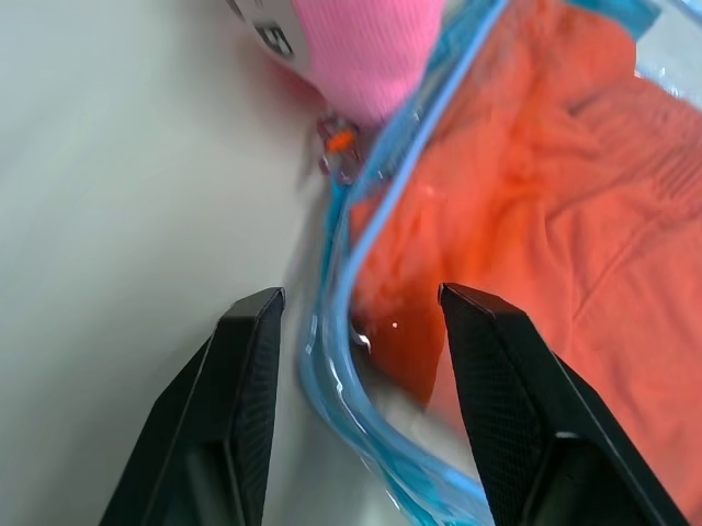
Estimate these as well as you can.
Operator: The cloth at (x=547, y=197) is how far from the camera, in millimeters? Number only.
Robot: 149
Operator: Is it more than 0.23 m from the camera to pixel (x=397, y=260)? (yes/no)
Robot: no
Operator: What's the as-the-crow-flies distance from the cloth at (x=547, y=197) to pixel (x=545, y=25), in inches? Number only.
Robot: 3.5
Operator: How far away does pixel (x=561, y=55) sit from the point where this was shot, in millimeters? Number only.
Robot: 181
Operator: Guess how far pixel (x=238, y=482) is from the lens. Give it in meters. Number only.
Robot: 0.063
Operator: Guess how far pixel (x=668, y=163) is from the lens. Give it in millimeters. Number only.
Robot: 176
